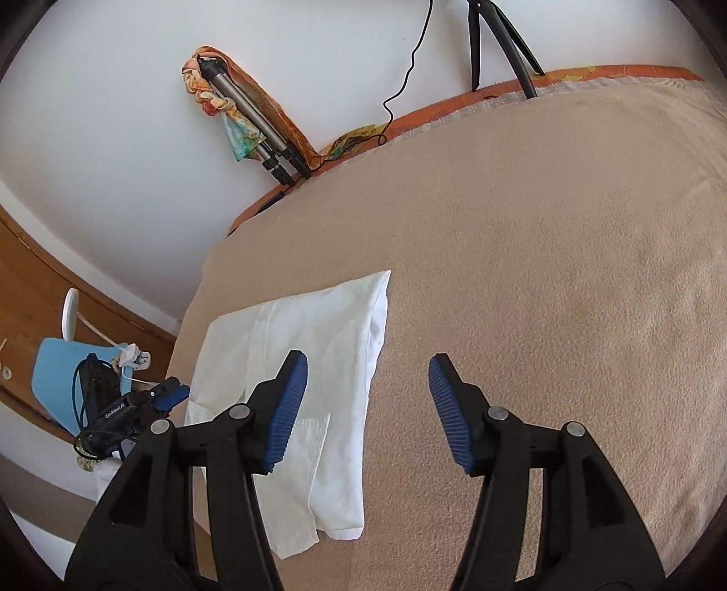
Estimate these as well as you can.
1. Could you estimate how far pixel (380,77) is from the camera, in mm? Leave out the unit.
366
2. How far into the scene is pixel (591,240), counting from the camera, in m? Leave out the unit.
0.146
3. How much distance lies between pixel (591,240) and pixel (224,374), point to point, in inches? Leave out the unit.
14.7
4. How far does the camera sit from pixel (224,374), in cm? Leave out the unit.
28.3
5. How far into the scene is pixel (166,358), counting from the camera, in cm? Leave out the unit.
134.7
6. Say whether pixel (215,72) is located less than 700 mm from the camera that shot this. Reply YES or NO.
YES
